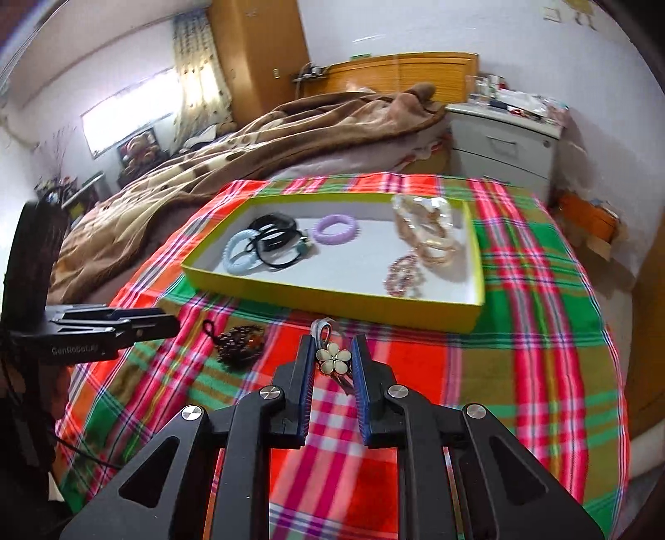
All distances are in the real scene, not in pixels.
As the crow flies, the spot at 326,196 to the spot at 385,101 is 93.5 cm.
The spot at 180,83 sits 154.4 cm from the camera.
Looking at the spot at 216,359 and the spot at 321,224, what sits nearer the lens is the spot at 216,359.
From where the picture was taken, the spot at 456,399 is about 13.3 cm away.
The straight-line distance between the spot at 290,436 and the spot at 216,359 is 14.7 cm.
